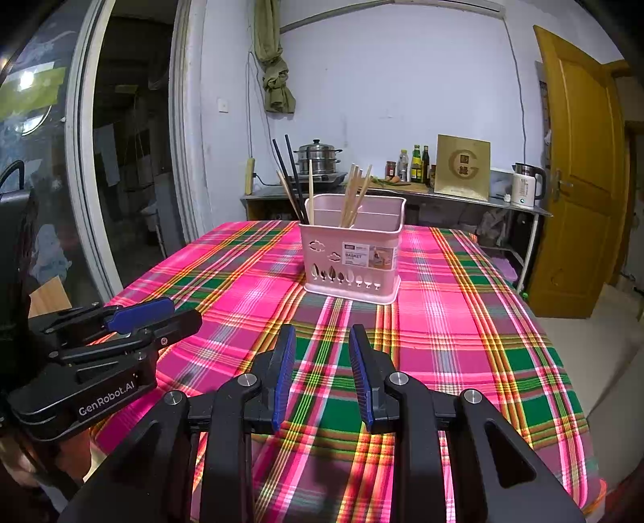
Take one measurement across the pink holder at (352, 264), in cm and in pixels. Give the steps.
True size ≈ 13.7 cm
Opposite edges: (302, 245), (398, 251)
Size in the image = sqrt((398 - 302)^2 + (251 - 245)^2) = 96 px
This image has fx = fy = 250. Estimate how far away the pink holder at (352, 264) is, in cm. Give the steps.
Depth = focal length * true size / size in the image = 250 * 13.7 / 96 = 35.7 cm
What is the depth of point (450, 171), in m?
1.03
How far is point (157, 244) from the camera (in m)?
2.49
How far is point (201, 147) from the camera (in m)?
1.08
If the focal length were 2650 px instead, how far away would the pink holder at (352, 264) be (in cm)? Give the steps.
Depth = focal length * true size / size in the image = 2650 * 13.7 / 96 = 378.2 cm
